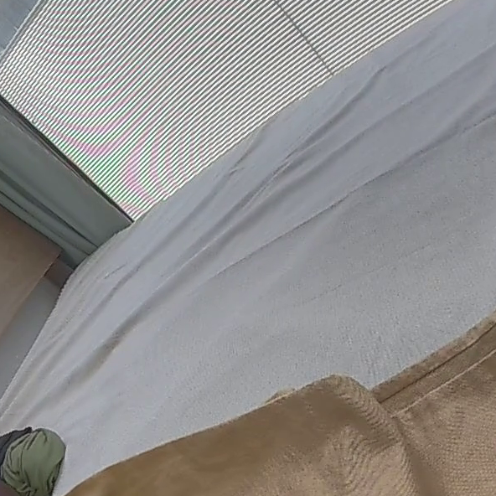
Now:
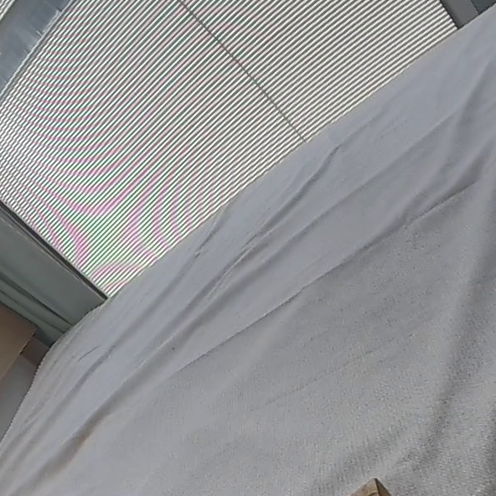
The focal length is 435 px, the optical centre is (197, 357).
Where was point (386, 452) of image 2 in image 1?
[444, 334]
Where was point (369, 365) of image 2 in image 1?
[423, 258]
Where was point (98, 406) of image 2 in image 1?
[128, 316]
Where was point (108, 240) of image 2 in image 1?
[134, 170]
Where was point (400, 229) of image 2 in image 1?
[453, 138]
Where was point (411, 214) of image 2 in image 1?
[464, 125]
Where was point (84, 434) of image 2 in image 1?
[113, 343]
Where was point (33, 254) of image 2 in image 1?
[61, 174]
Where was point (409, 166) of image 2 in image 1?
[460, 83]
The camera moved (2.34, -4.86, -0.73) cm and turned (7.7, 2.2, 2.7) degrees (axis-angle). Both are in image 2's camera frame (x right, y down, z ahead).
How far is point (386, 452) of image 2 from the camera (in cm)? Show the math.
In image 1: (444, 334)
Lens distortion: too large to triangulate
Estimated depth ≈ 26.5 cm
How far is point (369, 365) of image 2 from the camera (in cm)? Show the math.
In image 1: (423, 258)
Lens distortion: too large to triangulate
Estimated depth ≈ 33.2 cm
